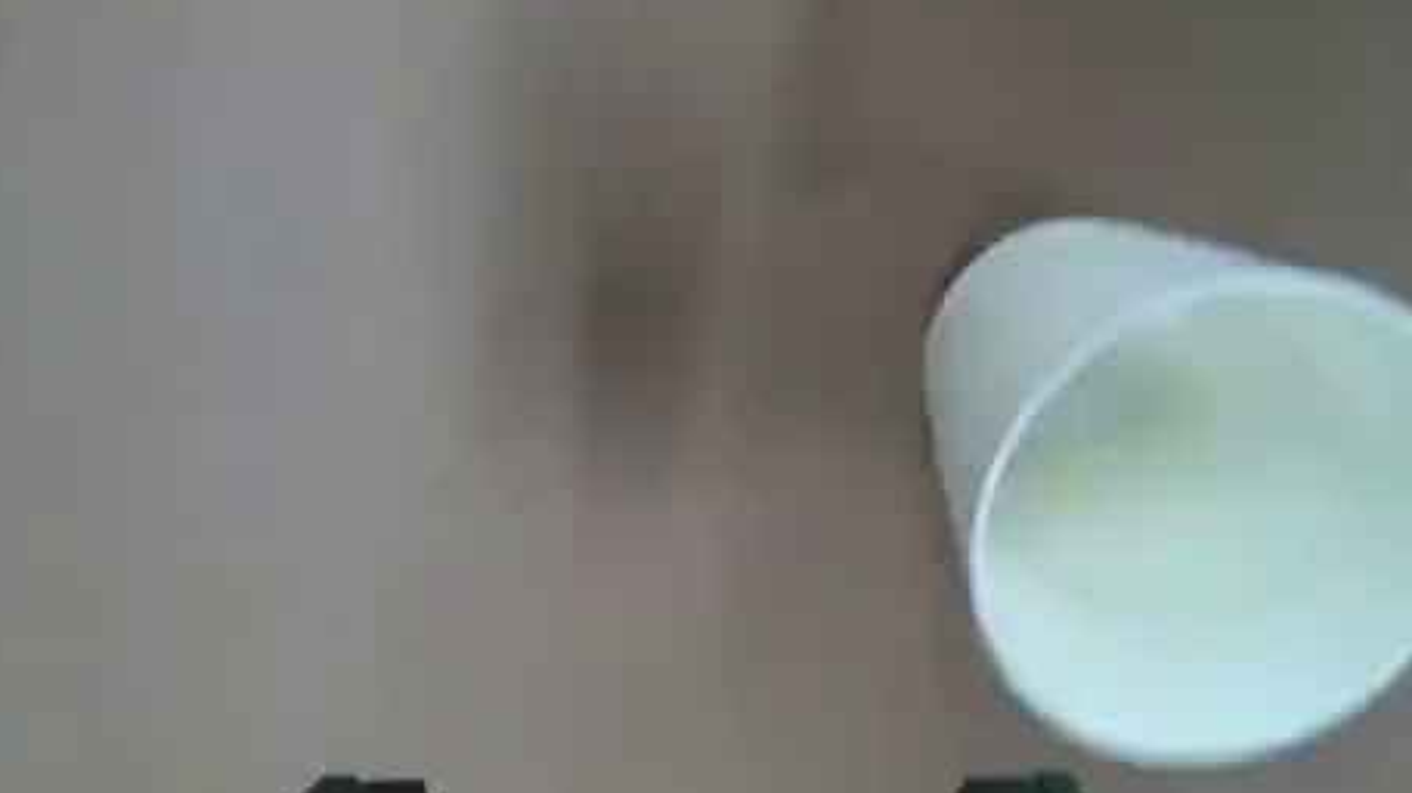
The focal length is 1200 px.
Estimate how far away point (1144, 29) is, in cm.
22.2
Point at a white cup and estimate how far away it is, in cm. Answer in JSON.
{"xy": [1209, 490], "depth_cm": 23.0}
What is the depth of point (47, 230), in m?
0.215
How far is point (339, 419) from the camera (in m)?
0.234
